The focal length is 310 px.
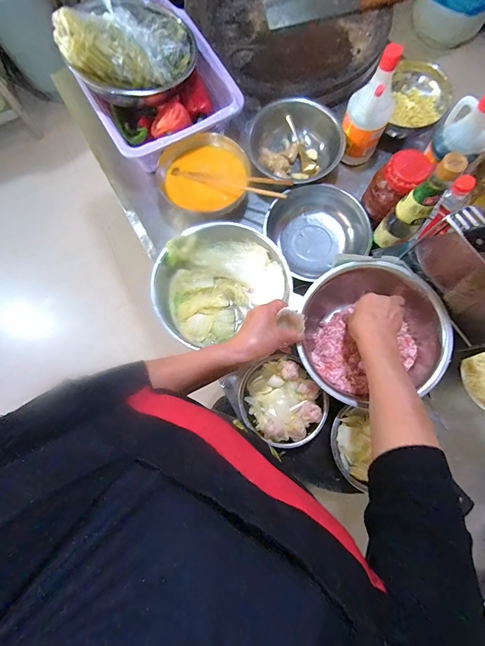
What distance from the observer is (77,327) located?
1677 millimetres

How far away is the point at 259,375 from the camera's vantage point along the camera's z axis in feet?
1.76

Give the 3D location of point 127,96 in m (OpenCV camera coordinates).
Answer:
(-0.229, -0.449, 0.612)

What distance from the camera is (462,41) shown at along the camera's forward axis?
67.81 inches

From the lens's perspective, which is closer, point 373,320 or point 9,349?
point 373,320

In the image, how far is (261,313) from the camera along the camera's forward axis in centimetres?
44.6

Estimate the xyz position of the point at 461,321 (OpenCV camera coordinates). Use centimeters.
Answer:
(33.2, -0.3, 46.9)

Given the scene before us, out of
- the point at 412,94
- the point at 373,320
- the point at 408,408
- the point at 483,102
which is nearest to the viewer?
the point at 408,408

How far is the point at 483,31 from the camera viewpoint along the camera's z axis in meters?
1.85

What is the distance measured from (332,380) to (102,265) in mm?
1570

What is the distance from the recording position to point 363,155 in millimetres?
692

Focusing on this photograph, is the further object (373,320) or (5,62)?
(5,62)

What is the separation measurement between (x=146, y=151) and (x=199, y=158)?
110 millimetres

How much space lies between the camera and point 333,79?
69.8 centimetres

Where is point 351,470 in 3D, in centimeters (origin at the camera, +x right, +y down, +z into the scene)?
(17.7, 24.0, 50.0)

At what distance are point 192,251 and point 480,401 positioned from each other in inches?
23.88

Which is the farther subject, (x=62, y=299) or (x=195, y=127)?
(x=62, y=299)

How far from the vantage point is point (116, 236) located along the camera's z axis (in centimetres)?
169.8

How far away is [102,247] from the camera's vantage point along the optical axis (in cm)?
172.2

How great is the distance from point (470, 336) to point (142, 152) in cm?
67.3

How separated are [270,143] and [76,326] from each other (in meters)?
1.43

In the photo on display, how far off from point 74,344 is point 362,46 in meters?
1.70

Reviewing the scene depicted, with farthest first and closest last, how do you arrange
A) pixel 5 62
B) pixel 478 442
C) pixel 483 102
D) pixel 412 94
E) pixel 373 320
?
1. pixel 5 62
2. pixel 412 94
3. pixel 478 442
4. pixel 483 102
5. pixel 373 320
